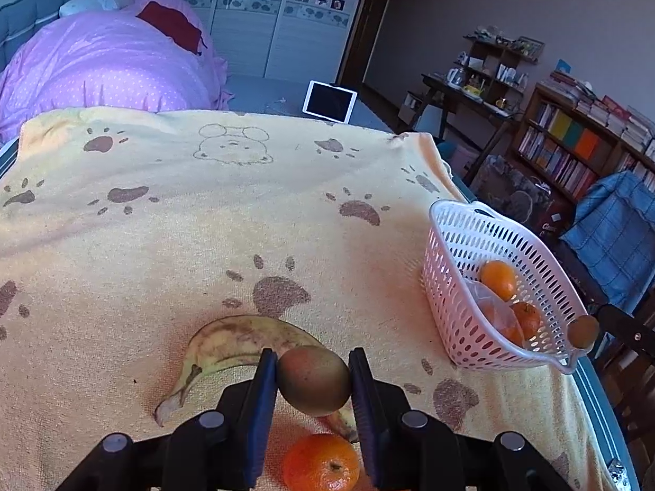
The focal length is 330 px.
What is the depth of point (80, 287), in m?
0.200
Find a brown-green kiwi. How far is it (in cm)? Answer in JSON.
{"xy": [314, 381], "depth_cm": 10.9}
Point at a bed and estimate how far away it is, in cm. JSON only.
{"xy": [105, 63], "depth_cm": 68.0}
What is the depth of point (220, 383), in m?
0.189
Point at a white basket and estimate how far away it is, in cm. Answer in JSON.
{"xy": [470, 238], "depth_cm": 30.2}
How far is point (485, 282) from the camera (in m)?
0.300
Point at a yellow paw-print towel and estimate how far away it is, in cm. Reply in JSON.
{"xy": [157, 243], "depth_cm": 24.3}
